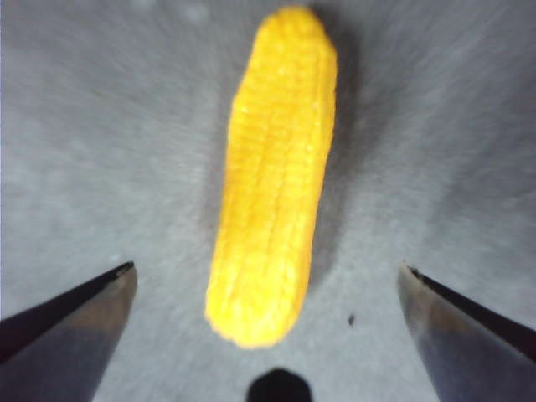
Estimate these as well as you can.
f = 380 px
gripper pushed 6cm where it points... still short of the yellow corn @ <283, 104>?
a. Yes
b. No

b. No

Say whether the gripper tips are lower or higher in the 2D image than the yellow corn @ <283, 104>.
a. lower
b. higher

a. lower

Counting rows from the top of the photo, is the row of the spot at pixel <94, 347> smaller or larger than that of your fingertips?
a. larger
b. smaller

a. larger

